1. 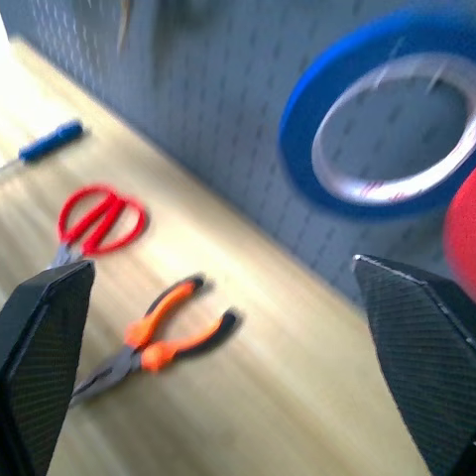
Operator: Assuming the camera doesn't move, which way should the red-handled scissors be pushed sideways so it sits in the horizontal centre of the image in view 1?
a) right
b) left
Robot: a
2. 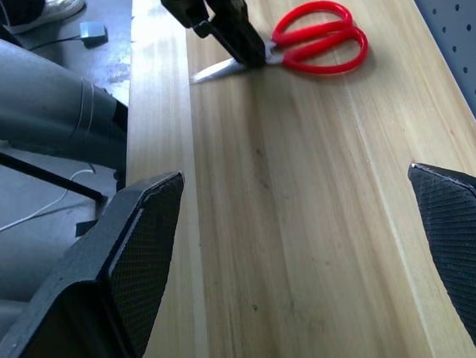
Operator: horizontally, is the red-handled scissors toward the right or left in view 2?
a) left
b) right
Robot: b
